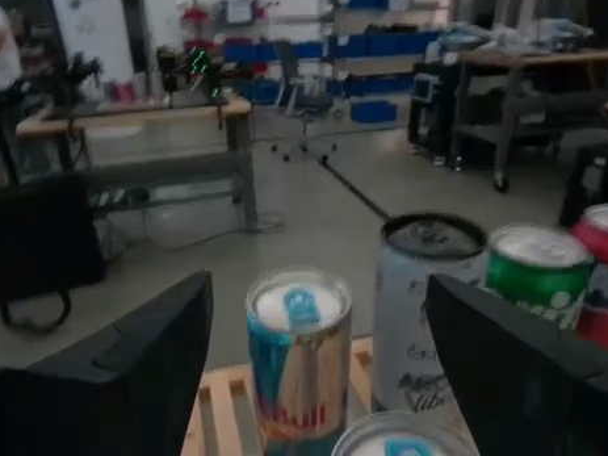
Question: Someone faces the lens and wants the grey can at pixel [405, 314]. Starting from the green can at pixel [539, 267], which way should they reach, their left or right?
Answer: Right

Question: If the column index for the grey can at pixel [405, 314] were accidentally copied from the blue-and-silver can at pixel [297, 358], would it be too small or too large, with columns numbered left to right?
Answer: Too small

Question: From the camera's viewpoint, should the blue-and-silver can at pixel [297, 358] be moved left or right to close the sideways gap to the green can at pixel [539, 267]?
Answer: Right

